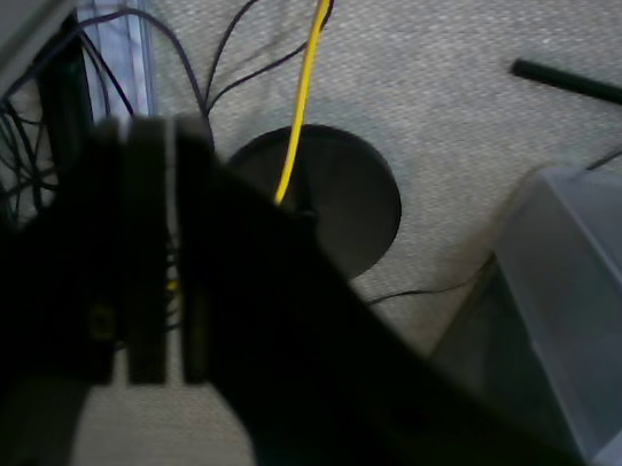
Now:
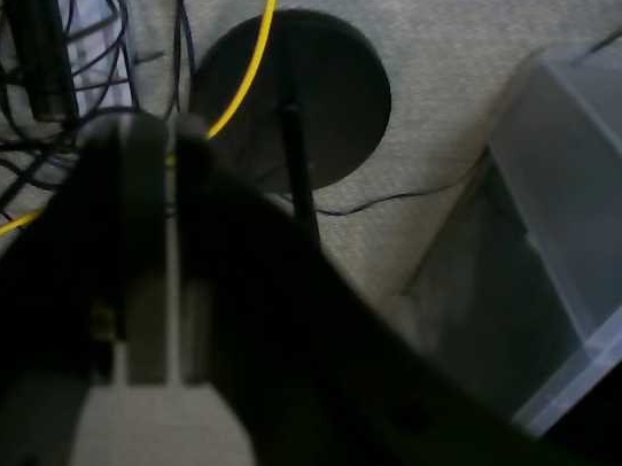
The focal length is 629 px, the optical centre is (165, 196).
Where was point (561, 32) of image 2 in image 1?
[560, 151]
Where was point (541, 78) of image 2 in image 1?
[541, 191]
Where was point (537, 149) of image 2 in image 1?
[540, 262]
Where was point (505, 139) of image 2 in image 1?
[509, 245]
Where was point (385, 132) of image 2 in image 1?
[396, 234]
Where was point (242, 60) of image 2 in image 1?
[262, 168]
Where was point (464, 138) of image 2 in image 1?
[471, 241]
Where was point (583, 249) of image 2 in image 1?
[583, 367]
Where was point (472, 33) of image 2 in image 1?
[476, 150]
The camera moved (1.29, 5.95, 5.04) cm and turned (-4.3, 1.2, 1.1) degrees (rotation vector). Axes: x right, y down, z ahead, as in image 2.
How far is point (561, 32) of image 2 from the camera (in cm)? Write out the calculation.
In image 1: (560, 151)
Lens distortion: small
With the camera's turn undone = (560, 151) rotated by (4.3, -1.2, -1.1) degrees = (544, 97)
Disparity in y = 97 - 32 = 65 px
Pixels from centre = 97 - 196 = -99 px
Depth = (focal length * move down - pixels from centre * move ahead) / disparity = (629 * 5.95 - (-99) * 5.04) / 65 = (3742.55 - (-498.96)) / 65 = 4241.51 / 65 = 65.3 cm
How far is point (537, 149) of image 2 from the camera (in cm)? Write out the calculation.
In image 1: (540, 262)
Lens distortion: small
With the camera's turn undone = (540, 262) rotated by (4.3, -1.2, -1.1) degrees = (521, 207)
Disparity in y = 207 - 149 = 58 px
Pixels from centre = 207 - 196 = 11 px
Depth = (focal length * move down - pixels from centre * move ahead) / disparity = (629 * 5.95 - 11 * 5.04) / 58 = (3742.55 - 55.44) / 58 = 3687.11 / 58 = 63.6 cm
